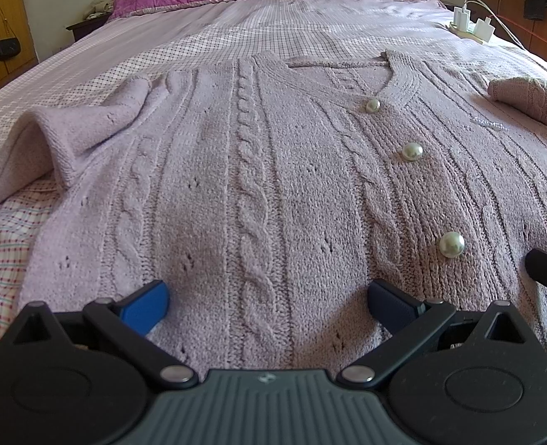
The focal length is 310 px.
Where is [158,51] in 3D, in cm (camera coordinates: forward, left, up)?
(40.8, 18.0, 26.5)

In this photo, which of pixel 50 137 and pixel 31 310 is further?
pixel 50 137

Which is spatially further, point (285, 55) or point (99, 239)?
point (285, 55)

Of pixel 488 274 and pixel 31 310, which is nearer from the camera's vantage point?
pixel 31 310

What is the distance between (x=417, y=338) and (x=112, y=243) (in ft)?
0.495

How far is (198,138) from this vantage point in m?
0.223

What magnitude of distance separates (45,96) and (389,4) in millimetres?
1302

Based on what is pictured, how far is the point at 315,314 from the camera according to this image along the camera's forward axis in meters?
0.131

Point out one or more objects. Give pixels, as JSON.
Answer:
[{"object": "pale pink cable-knit cardigan", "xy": [263, 169]}]

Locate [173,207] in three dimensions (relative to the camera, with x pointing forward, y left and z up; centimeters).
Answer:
(17.0, 5.7, 0.8)

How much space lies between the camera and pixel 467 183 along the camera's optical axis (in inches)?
6.77

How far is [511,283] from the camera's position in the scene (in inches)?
5.14

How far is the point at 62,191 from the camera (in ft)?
0.560

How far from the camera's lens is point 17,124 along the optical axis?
15.6 centimetres

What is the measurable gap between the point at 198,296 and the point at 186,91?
0.745 ft

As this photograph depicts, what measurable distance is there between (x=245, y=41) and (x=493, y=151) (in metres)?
0.418

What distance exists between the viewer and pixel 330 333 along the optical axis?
0.126m

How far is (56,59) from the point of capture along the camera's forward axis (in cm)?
60.7
